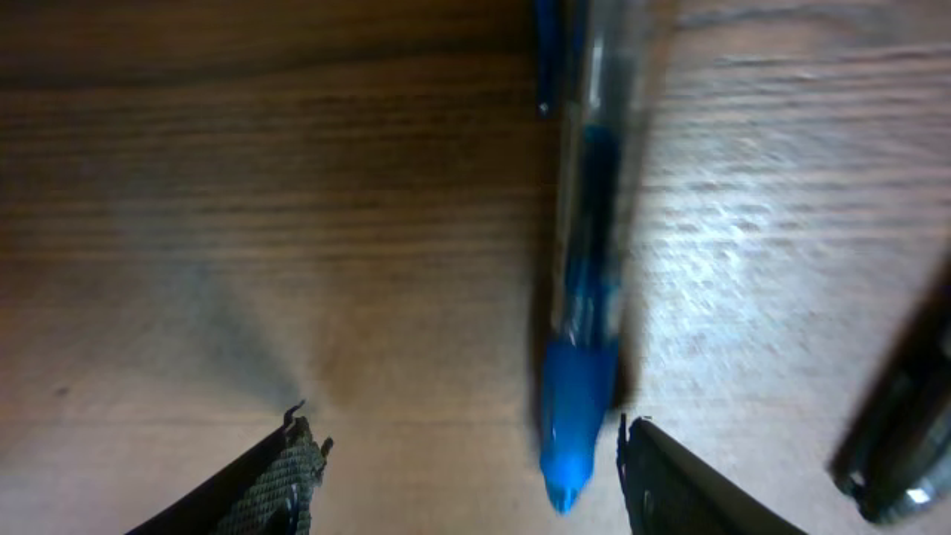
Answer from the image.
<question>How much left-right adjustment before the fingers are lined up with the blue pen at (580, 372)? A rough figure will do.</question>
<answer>right: 0.02 m</answer>
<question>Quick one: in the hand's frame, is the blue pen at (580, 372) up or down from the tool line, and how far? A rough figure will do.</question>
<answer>up: 0.02 m</answer>
